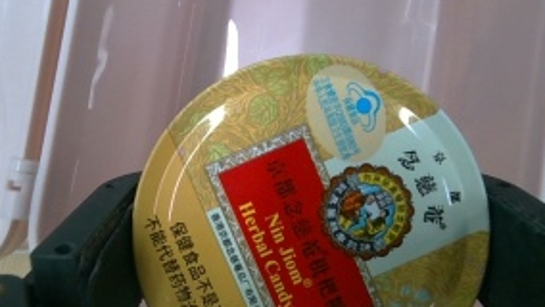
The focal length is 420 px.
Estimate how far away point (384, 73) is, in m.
0.07
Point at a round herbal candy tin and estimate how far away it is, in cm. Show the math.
Position in the image: (311, 204)
Endpoints: (135, 228), (488, 228)
Apparent span = 488 - 135 = 353 px
Physical span ≈ 6.2 cm
Distance = focal length · physical span / apparent span = 420 · 6.2 / 353 = 7.4 cm
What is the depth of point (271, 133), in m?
0.07
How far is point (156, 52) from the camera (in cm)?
25.8
